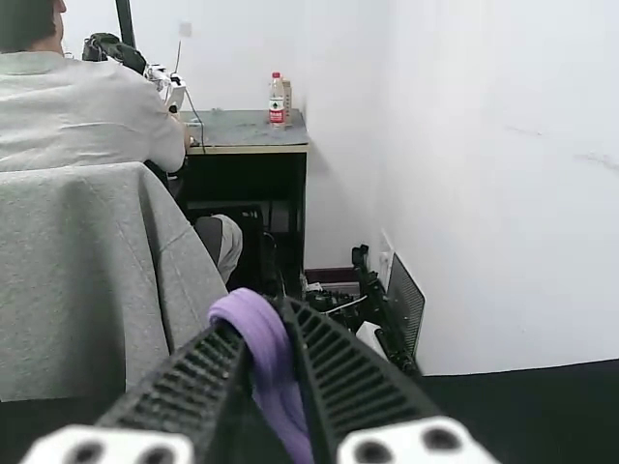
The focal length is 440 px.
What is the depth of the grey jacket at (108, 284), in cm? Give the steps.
True span ~ 34.6 cm
Opposite edges: (102, 166), (115, 390)
Span in the image = sqrt((115 - 102)**2 + (390 - 166)**2) = 224 px
Distance = focal length * true span / span in the image = 440 * 34.6 / 224 = 68.0 cm
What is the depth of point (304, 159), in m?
1.770
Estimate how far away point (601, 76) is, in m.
0.577
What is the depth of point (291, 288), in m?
1.949
